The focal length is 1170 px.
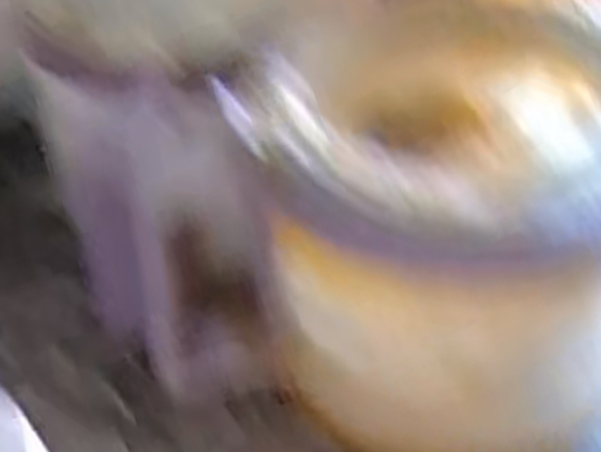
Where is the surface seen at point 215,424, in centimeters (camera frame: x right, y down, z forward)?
(-1.9, 4.4, 26.3)

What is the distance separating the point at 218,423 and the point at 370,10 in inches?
3.93

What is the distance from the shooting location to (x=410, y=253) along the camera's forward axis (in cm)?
22.1

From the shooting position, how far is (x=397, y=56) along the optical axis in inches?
10.78

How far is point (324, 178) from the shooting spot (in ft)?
0.727

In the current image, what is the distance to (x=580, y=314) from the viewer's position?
221 millimetres

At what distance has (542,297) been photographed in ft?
0.714

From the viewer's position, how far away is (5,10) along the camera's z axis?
31.1 centimetres

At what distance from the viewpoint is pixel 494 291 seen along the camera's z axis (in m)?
0.217

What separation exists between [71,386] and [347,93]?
96mm

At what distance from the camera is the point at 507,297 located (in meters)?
0.218

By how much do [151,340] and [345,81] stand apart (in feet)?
0.245

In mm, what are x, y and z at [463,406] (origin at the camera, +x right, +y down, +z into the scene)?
(32, 36, 237)

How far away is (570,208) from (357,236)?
0.039m

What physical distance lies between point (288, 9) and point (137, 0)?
51 mm

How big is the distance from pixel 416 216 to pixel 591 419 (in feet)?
0.246

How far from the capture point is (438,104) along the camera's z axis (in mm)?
284

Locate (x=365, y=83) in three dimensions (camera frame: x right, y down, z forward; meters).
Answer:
(0.015, -0.034, 0.276)
